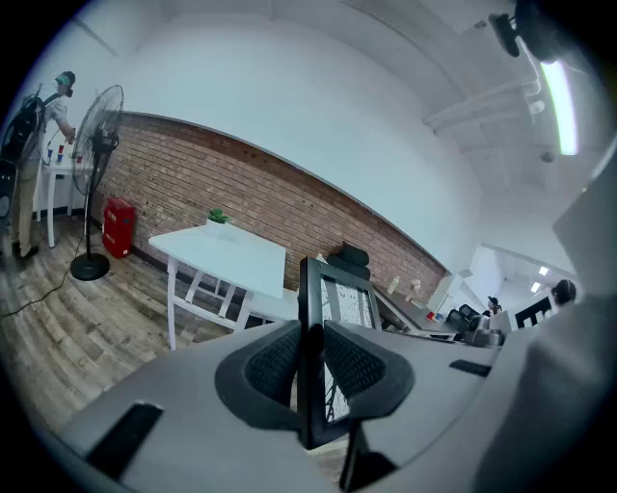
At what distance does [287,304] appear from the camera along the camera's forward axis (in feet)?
3.496

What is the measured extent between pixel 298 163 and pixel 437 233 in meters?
1.795

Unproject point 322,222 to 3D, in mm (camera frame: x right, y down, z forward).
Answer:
(114, -230, 1335)

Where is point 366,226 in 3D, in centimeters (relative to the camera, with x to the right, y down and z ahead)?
(57.8, -21.4, 142.3)

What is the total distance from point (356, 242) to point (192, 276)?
1698 millimetres

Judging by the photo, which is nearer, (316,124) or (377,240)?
(316,124)

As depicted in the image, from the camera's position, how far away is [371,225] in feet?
4.692

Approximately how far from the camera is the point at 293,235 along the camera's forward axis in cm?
131.5

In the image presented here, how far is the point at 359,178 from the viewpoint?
1.165m

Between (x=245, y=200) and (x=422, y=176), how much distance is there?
181.9cm

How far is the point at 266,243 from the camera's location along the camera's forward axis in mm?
1175

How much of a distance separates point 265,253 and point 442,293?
2669 millimetres

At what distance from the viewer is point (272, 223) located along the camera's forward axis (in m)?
1.254

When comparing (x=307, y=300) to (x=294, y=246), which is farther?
(x=294, y=246)

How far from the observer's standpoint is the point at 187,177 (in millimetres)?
1008

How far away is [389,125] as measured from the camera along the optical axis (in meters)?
1.075

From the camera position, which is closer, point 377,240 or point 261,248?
point 261,248

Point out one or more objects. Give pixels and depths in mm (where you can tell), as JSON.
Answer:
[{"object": "standing fan", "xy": [96, 135]}, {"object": "brick wall", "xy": [270, 201], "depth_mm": 1208}, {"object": "table", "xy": [227, 252], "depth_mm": 671}]
